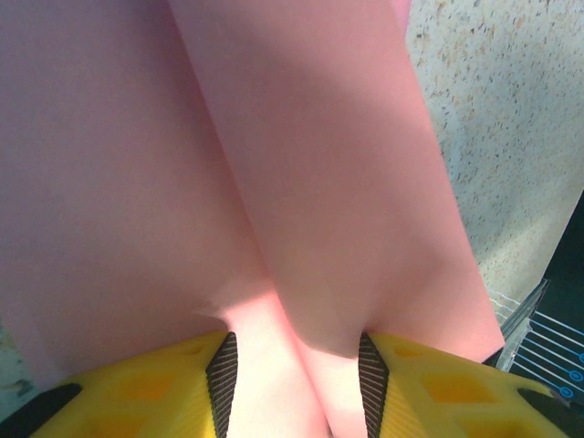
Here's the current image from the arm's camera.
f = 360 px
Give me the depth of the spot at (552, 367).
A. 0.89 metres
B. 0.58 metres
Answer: B
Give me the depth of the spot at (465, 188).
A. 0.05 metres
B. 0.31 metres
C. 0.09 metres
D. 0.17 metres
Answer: D
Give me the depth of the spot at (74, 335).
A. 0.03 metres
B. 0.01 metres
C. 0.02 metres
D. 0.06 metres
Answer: D
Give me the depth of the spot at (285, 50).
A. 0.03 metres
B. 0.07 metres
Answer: B
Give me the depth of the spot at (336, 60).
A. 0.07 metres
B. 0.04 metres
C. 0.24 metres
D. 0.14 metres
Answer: A
